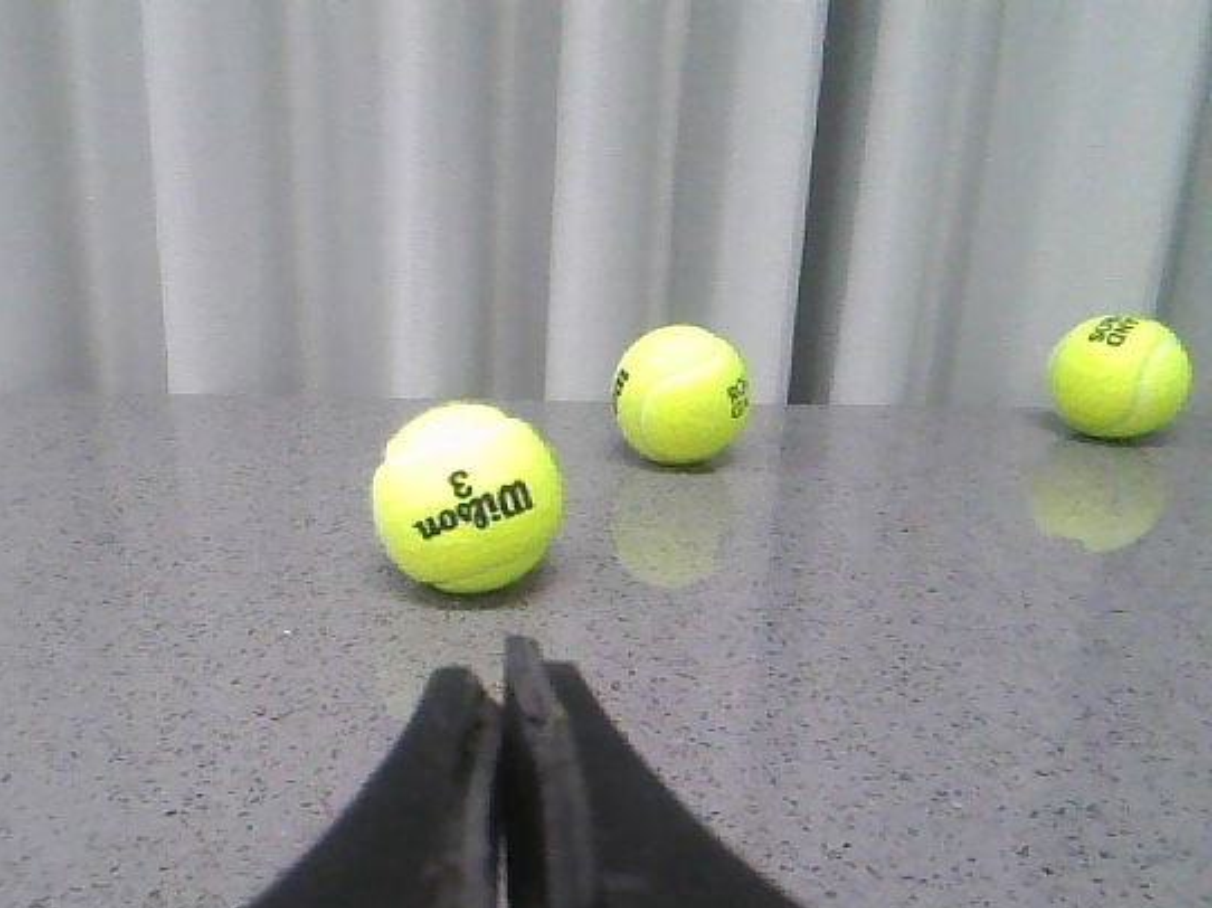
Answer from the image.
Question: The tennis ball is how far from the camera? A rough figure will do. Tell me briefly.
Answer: The tennis ball sits about 366 mm away.

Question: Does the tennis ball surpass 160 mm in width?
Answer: no

